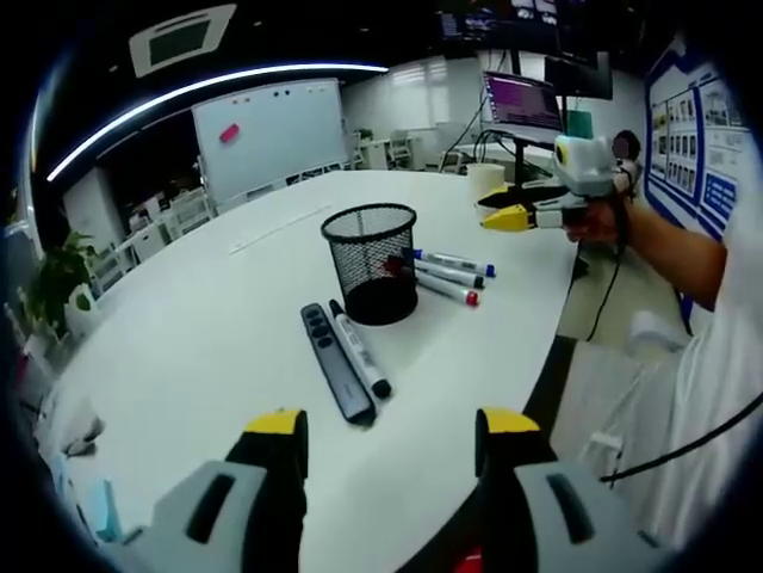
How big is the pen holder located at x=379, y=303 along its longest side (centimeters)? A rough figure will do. 13
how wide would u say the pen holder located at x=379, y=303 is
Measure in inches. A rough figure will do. 3
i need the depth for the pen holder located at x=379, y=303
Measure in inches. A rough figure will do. 9
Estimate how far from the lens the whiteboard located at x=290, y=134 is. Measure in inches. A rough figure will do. 45
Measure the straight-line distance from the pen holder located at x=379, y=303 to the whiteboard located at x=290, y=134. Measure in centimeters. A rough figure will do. 140
